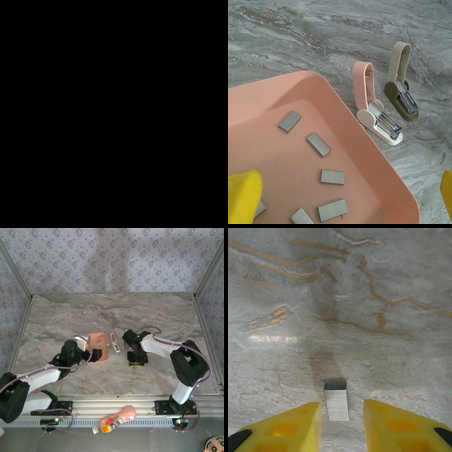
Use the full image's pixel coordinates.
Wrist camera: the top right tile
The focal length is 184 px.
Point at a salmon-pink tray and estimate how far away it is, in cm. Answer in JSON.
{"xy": [384, 172], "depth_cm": 17.2}
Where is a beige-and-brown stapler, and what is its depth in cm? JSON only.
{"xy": [402, 95], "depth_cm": 26.4}
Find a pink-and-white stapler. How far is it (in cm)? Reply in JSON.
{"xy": [377, 119], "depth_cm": 22.3}
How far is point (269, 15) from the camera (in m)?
0.295
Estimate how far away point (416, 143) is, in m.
0.249
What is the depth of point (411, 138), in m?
0.250
